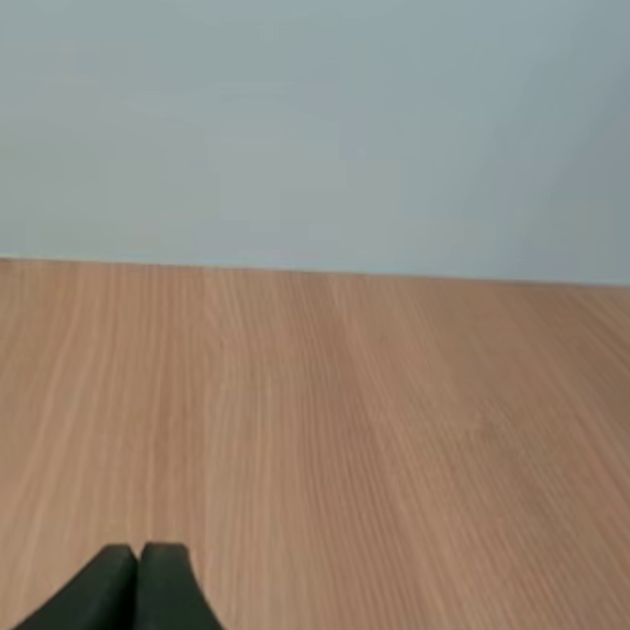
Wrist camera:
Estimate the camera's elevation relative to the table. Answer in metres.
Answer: Around 0.225 m.
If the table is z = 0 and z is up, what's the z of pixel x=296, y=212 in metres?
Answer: Around 0.041 m.
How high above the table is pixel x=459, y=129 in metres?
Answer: Around 0.102 m.
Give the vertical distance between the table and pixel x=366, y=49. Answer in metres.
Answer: Around 0.143 m.
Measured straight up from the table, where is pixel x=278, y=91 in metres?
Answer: Around 0.116 m.
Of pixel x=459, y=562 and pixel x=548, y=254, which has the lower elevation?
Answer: Pixel x=459, y=562.
